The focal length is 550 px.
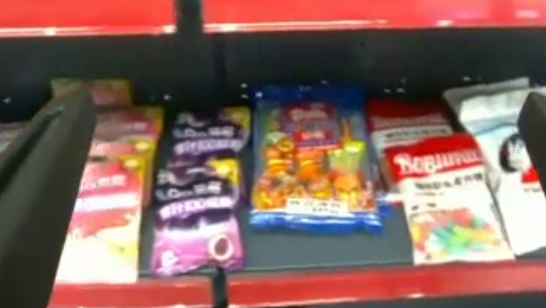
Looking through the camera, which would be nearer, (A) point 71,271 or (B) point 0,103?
(A) point 71,271

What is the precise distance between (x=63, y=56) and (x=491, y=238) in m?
0.630

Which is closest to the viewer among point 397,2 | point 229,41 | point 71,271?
point 397,2

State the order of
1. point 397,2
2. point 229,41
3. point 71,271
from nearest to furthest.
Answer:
point 397,2, point 71,271, point 229,41

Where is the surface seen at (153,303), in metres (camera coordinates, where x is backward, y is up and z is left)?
(-0.655, -0.178, 0.143)

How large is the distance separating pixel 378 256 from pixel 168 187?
27.9 cm

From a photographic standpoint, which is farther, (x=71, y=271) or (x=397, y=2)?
(x=71, y=271)

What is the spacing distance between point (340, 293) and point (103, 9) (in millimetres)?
452

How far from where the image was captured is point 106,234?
66.5 centimetres

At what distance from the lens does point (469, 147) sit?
718 millimetres

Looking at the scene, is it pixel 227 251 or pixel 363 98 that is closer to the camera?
pixel 227 251

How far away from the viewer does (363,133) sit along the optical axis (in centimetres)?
74.9

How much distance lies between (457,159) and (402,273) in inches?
6.47

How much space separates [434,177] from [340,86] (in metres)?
0.205

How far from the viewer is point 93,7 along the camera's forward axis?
0.348 metres

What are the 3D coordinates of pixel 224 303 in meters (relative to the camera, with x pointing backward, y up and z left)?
(-0.660, -0.179, 0.059)

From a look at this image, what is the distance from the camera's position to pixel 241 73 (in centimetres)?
80.8

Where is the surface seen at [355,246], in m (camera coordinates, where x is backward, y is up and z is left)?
(-0.670, -0.113, -0.099)

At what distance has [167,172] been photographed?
0.729 meters

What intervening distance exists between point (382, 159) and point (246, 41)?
252mm

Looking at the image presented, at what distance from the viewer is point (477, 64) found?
820mm

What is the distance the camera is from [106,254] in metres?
0.652

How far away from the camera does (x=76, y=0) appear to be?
1.135 feet
